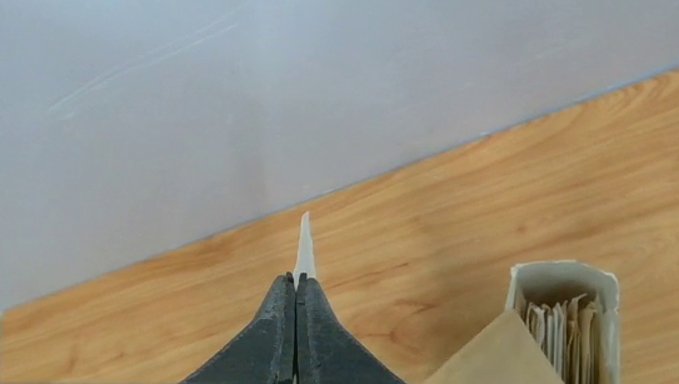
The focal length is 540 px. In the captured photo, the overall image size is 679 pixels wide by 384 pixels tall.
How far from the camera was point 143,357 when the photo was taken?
0.513 metres

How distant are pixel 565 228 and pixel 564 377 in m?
0.183

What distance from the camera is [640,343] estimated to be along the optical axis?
41.5cm

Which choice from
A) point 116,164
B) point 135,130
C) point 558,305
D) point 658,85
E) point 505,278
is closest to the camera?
point 558,305

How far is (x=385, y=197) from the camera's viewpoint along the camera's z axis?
0.521 m

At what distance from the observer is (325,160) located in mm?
491

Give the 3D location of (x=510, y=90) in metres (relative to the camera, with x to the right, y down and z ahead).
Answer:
(0.144, -0.085, 0.474)

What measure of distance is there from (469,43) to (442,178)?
143mm

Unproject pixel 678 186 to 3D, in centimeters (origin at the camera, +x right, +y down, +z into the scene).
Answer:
(27.5, -0.3, 45.8)

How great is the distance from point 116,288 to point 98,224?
102 mm

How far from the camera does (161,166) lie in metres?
0.438

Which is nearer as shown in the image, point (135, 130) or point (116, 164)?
point (135, 130)

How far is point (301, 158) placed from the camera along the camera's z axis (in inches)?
18.87

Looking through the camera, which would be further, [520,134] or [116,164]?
[520,134]

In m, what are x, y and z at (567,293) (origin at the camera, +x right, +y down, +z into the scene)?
(0.136, 0.061, 0.332)

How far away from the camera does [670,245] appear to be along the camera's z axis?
440mm

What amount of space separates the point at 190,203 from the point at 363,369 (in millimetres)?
434

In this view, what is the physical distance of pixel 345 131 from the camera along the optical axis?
463 millimetres

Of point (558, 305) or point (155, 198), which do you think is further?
point (155, 198)

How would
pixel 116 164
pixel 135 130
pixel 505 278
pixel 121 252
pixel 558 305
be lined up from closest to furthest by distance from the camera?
pixel 558 305, pixel 135 130, pixel 116 164, pixel 505 278, pixel 121 252

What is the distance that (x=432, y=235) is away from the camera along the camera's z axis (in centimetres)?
49.3

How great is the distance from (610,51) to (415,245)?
8.86 inches

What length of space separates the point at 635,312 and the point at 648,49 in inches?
8.60
